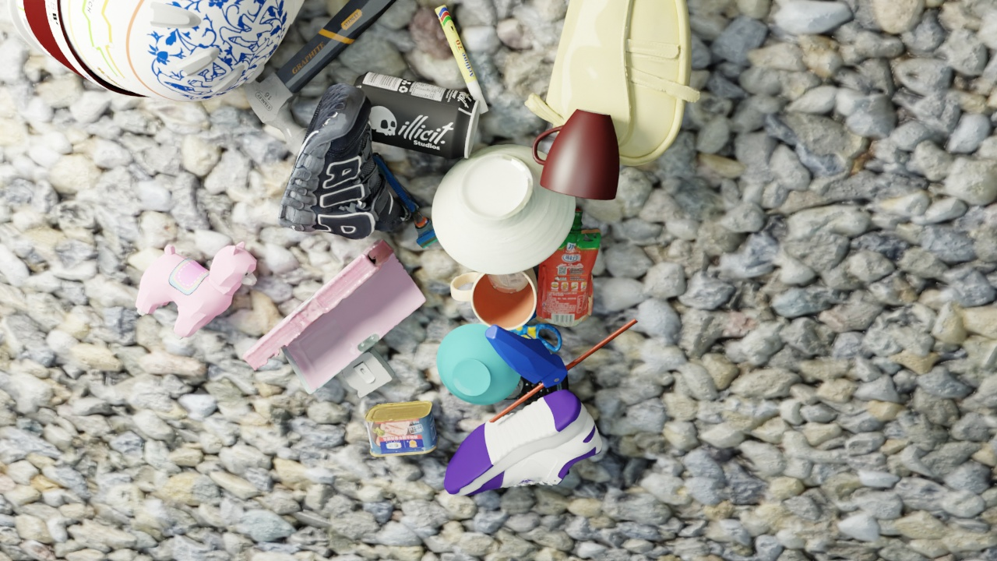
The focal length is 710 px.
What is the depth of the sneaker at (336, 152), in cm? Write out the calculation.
Opposite edges: (347, 84), (347, 238)
Physical size across the line of sight ≈ 18.3 cm
Size in pixels = 238 - 84 = 154 px
Distance = focal length * physical size / size in pixels = 710 * 18.3 / 154 = 84.4 cm
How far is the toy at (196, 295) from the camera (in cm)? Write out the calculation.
Opposite edges: (144, 271), (253, 271)
Physical size across the line of sight ≈ 14.8 cm
Size in pixels = 253 - 144 = 109 px
Distance = focal length * physical size / size in pixels = 710 * 14.8 / 109 = 96.4 cm
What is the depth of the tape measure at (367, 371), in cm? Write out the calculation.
Opposite edges: (351, 388), (385, 360)
Physical size across the line of sight ≈ 6.3 cm
Size in pixels = sqrt((385 - 351)^2 + (388 - 360)^2) = 44 px
Distance = focal length * physical size / size in pixels = 710 * 6.3 / 44 = 101.7 cm
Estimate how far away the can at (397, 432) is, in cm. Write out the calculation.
Opposite edges: (366, 428), (436, 428)
Physical size across the line of sight ≈ 10.0 cm
Size in pixels = 436 - 366 = 70 px
Distance = focal length * physical size / size in pixels = 710 * 10.0 / 70 = 101.4 cm
